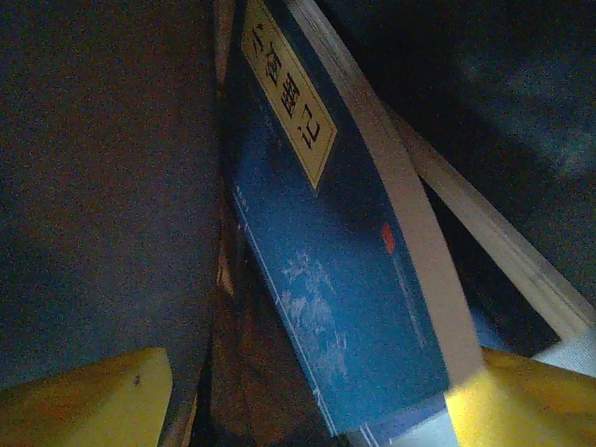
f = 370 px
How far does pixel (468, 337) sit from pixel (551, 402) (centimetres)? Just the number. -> 2.0
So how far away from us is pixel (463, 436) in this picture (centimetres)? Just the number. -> 8.2
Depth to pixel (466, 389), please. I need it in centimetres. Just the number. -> 8.0
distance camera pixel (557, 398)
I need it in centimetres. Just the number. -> 6.7
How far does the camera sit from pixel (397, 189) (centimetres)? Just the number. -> 9.1
